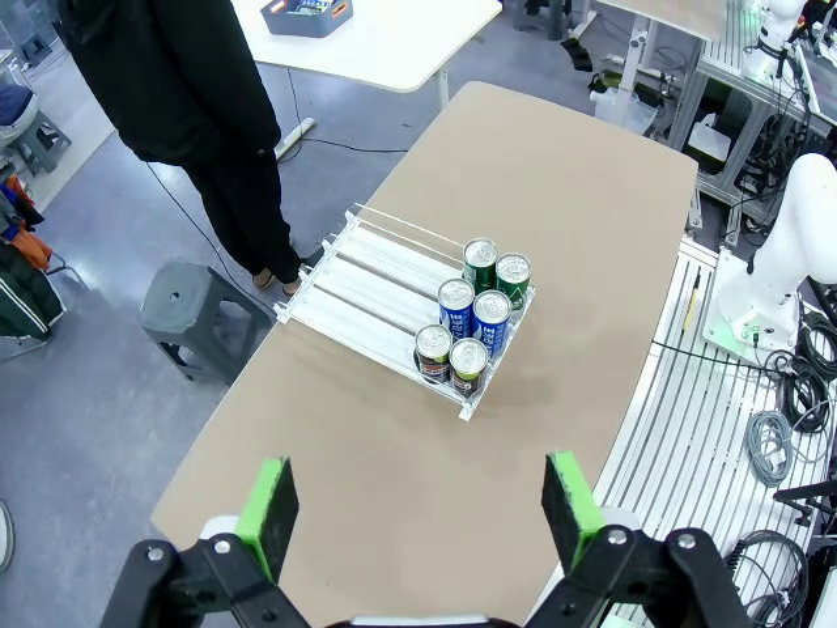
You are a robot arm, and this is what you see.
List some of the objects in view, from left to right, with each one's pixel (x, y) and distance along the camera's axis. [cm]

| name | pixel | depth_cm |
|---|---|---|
| gray plastic stool | [39, 144] | 241.5 |
| gray plastic stool | [179, 308] | 140.2 |
| white rack | [373, 287] | 82.3 |
| white table | [396, 46] | 118.6 |
| blue soda can | [457, 296] | 64.5 |
| green soda can | [480, 255] | 67.3 |
| blue soda can | [492, 309] | 63.0 |
| green soda can | [513, 270] | 65.6 |
| clear plastic container | [640, 115] | 213.5 |

